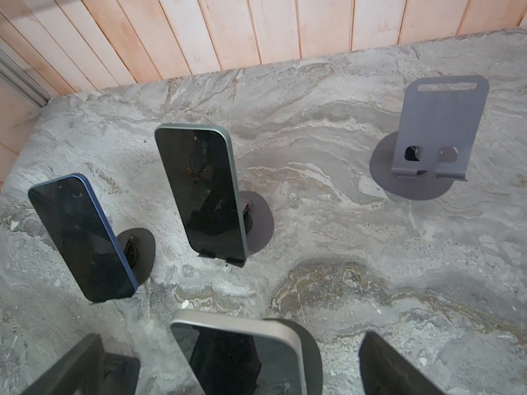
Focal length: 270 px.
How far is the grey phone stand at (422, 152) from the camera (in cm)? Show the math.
Physical span ≈ 11.7 cm
Opposite edges: (411, 199), (441, 77)
Span in pixels = sqrt((441 - 411)^2 + (199 - 77)^2) = 126 px
Depth = focal length * physical span / span in pixels = 270 * 11.7 / 126 = 25.1 cm
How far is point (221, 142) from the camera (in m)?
0.204
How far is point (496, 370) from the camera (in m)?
0.213
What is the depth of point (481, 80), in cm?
21.4
